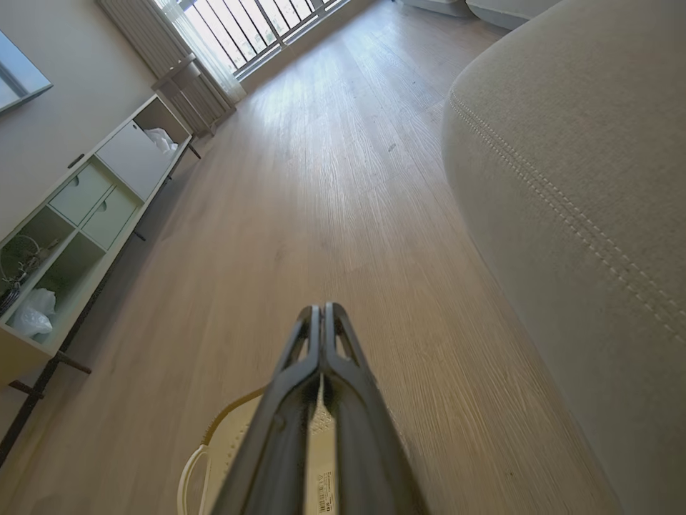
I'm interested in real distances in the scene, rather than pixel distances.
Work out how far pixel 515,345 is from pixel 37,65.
276 cm.

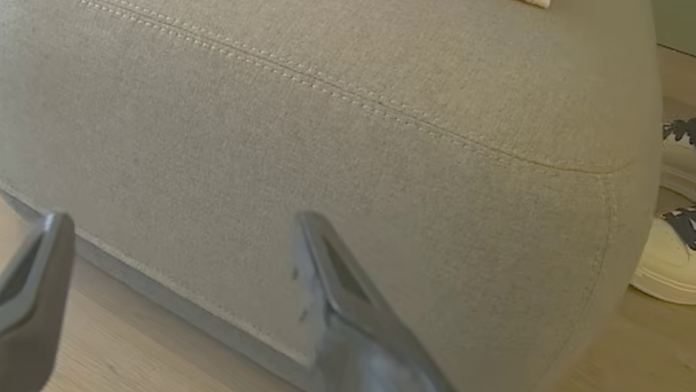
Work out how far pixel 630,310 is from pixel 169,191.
64 cm.

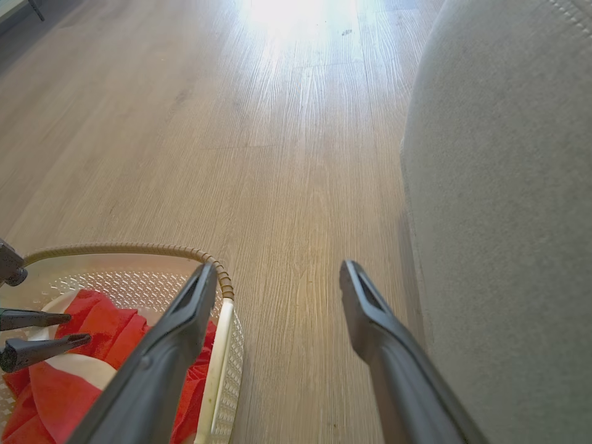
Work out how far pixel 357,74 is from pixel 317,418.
73 cm.

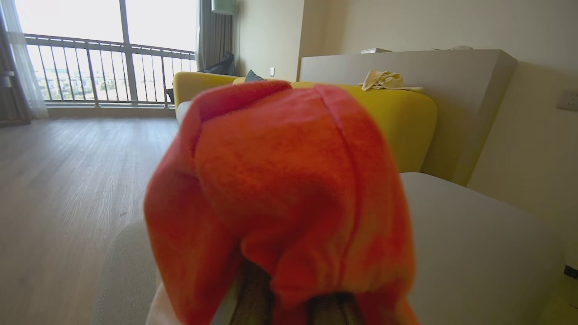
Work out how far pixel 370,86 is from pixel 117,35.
320 cm.

